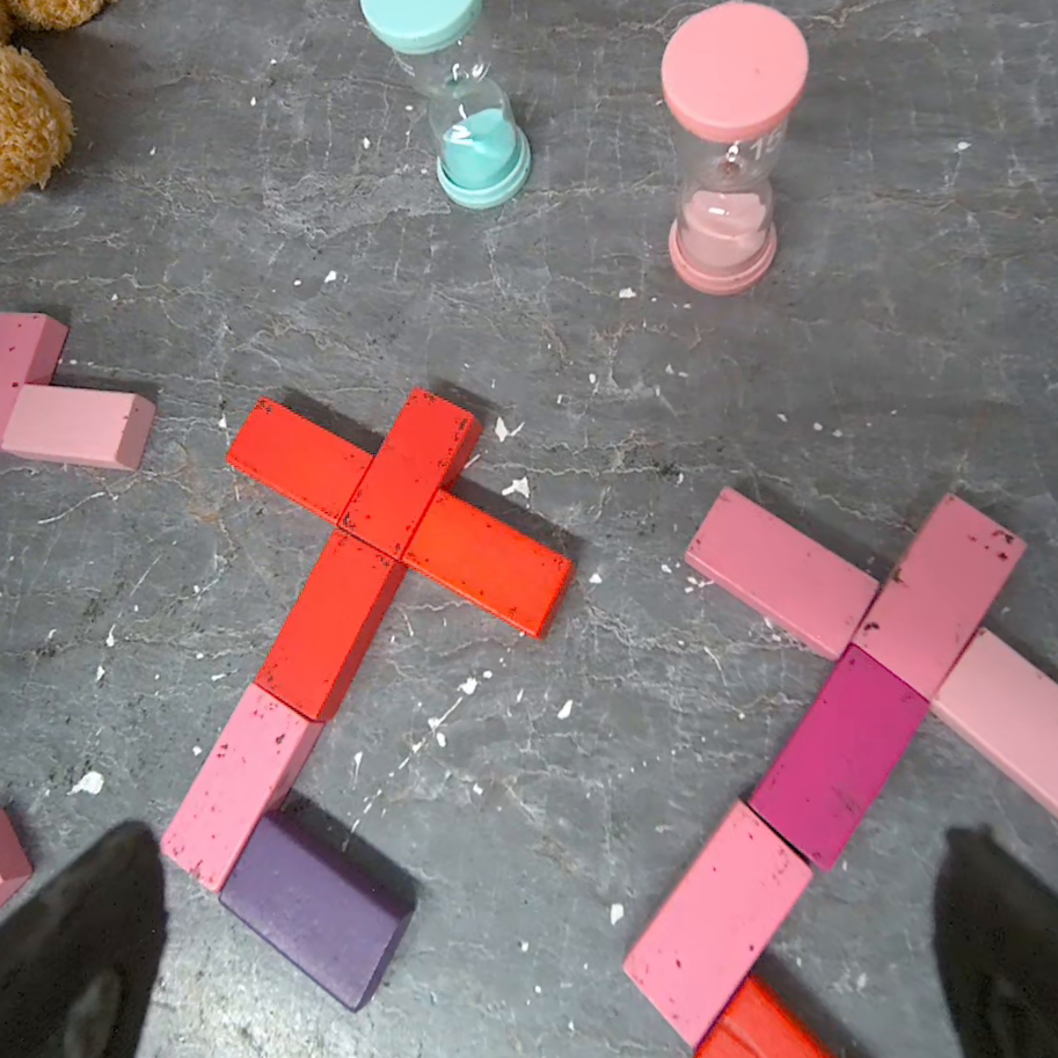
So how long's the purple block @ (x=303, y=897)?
Around 6.1 cm.
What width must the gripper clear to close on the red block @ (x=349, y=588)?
Around 3.2 cm.
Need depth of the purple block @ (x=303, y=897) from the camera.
Around 26.1 cm.
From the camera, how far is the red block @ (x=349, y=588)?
Around 29.3 cm.
